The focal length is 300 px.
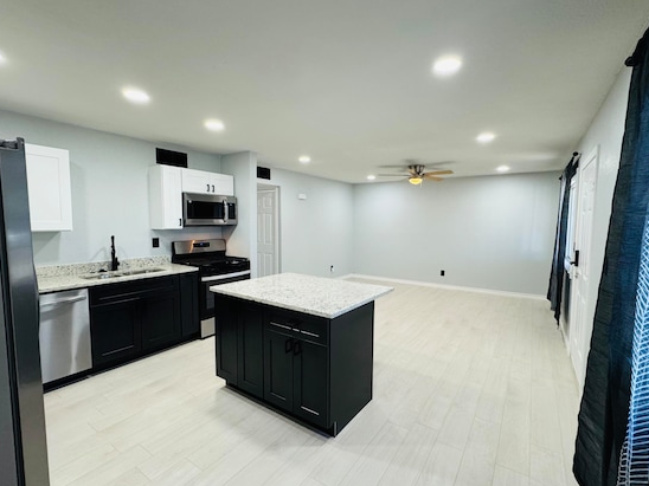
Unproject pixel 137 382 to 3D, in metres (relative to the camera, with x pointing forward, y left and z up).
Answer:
(2.82, 1.66, -1.26)

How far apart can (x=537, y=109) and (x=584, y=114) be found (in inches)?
18.2

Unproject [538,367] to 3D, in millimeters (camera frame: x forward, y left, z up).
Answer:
(2947, -2185, -1268)

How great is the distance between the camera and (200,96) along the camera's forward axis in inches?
97.4

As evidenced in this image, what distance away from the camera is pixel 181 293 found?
3.58m

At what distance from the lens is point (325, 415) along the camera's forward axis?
2023 millimetres

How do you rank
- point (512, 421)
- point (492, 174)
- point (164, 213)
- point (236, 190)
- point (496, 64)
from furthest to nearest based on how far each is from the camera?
point (492, 174) → point (236, 190) → point (164, 213) → point (512, 421) → point (496, 64)

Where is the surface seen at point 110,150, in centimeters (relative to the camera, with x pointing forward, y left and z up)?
(359, 240, 104)

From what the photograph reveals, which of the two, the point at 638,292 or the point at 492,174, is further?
the point at 492,174

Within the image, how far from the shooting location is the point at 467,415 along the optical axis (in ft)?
7.38

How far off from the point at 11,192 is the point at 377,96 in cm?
218

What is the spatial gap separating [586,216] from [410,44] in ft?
7.78

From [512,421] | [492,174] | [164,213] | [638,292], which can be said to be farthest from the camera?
[492,174]

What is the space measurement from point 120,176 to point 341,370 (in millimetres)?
3372

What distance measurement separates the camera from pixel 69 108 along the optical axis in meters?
2.81

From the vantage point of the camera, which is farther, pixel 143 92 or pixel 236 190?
pixel 236 190

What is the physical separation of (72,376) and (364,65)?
3.56 metres

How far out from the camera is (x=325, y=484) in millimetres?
1689

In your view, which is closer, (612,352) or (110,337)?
(612,352)

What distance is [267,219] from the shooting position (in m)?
6.13

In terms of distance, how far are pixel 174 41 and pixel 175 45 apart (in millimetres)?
35

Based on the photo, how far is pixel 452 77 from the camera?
201 centimetres

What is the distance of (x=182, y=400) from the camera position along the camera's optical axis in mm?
2531
